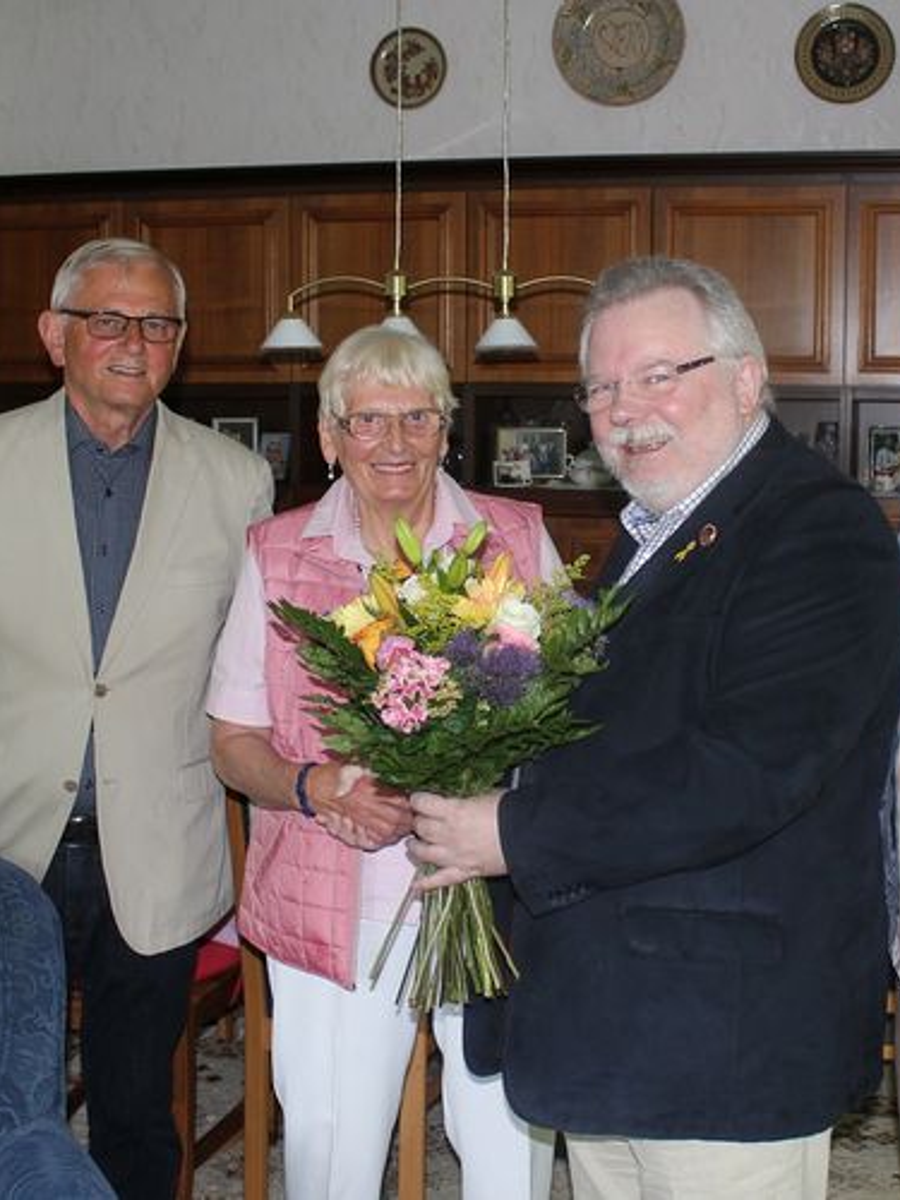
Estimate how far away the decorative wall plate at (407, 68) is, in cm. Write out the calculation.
Edge pixels: (407, 25), (408, 110)
Physical size ≈ 31.0 cm
Apparent size = √((408 − 407)² + (110 − 25)²) = 85 px
Focal length ≈ 1610 px
Depth = focal length × physical size / apparent size = 1610 × 31.0 / 85 = 587.2 cm
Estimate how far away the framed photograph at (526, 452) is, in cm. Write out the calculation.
Edge pixels: (493, 456), (569, 456)
Physical size ≈ 26.1 cm
Apparent size = 569 − 493 = 76 px
Depth = focal length × physical size / apparent size = 1610 × 26.1 / 76 = 552.9 cm
